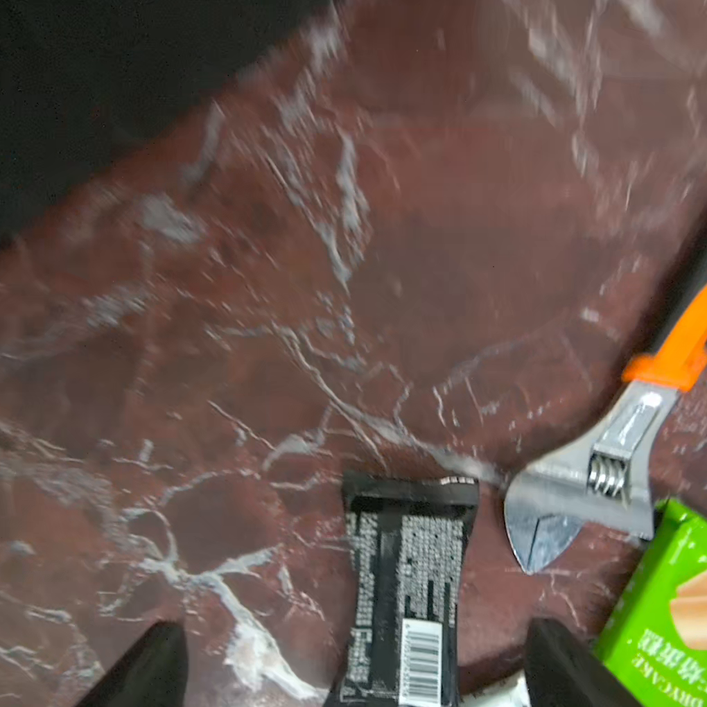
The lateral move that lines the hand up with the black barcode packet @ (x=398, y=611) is 1.7 centimetres right.
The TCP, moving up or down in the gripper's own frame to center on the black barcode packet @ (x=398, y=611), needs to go 6.5 centimetres down.
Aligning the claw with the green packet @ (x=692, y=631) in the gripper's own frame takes 12.4 centimetres right and 6.8 centimetres down.
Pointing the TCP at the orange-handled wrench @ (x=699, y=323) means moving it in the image up.
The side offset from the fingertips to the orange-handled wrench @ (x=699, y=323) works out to 13.6 centimetres right.
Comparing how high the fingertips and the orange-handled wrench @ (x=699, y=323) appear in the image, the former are lower.
